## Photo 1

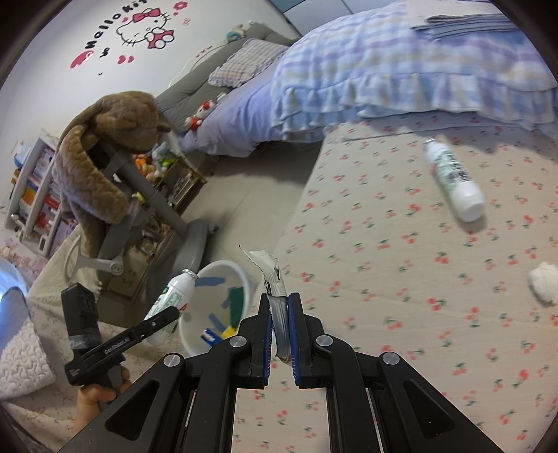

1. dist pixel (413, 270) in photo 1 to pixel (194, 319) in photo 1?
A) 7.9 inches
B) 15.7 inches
B)
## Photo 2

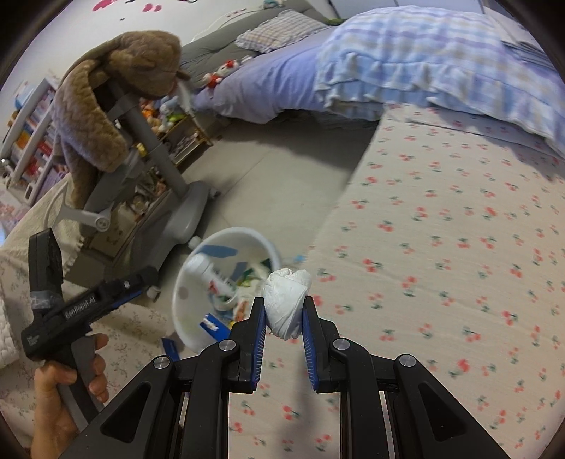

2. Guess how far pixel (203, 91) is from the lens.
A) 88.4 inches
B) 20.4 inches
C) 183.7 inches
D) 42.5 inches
D)
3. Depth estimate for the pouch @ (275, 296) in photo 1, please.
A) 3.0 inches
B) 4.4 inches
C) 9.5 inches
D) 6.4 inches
B)
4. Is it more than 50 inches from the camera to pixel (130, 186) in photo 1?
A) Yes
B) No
B)
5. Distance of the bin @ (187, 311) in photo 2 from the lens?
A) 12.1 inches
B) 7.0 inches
A)
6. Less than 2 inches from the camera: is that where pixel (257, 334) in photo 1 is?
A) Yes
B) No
B)
